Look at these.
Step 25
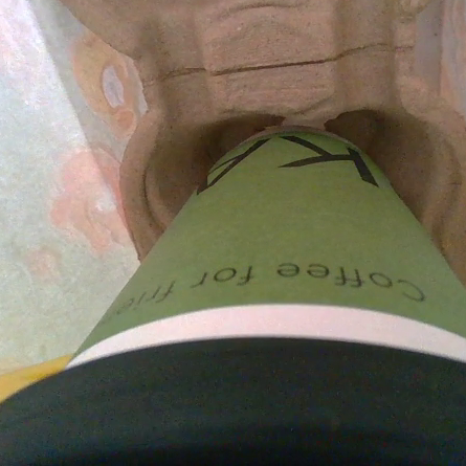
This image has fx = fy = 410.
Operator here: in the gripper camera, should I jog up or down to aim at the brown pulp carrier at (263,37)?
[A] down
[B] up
B
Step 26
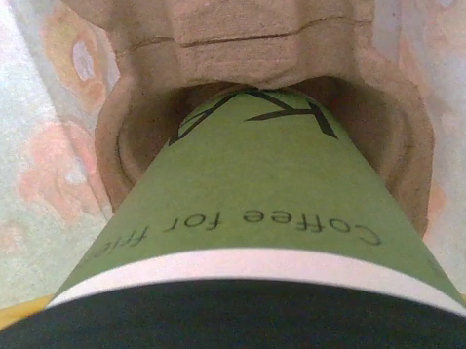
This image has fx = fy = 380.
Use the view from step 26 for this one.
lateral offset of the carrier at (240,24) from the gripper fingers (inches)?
Left 0.1 inches
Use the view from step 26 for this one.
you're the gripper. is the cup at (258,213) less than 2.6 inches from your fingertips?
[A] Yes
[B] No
A
